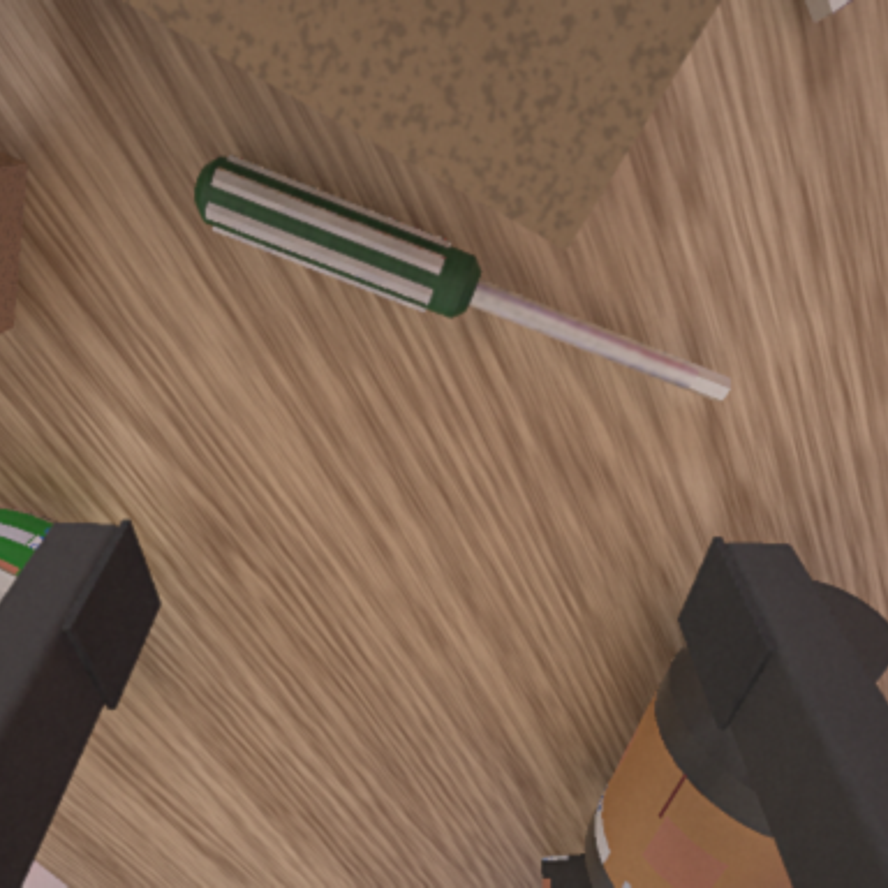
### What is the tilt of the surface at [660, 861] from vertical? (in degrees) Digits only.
45

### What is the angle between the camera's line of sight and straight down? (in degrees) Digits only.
30

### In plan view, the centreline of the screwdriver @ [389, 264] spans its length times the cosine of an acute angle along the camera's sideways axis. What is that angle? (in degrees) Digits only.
21

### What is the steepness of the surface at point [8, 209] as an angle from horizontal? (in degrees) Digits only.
90

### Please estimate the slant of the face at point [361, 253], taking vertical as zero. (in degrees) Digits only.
83

